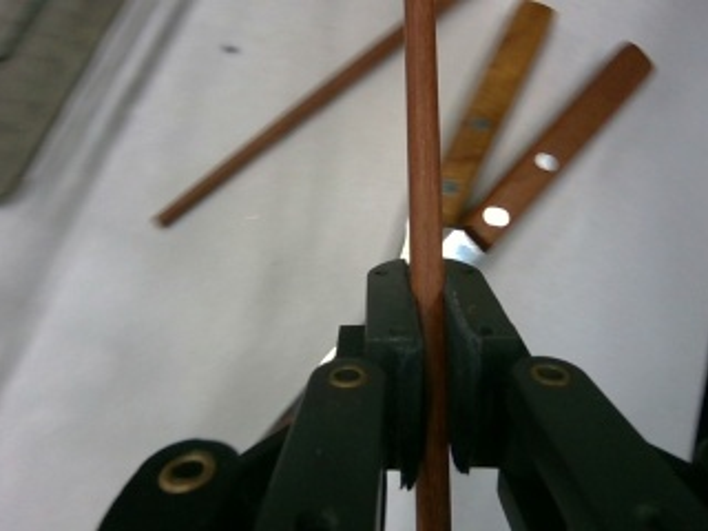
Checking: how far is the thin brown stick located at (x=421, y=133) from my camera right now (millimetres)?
97
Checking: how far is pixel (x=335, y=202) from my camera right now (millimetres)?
169
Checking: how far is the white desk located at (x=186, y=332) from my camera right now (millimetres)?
159
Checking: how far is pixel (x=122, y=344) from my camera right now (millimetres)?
160
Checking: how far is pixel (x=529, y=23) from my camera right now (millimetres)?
172
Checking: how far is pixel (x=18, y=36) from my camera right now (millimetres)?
156
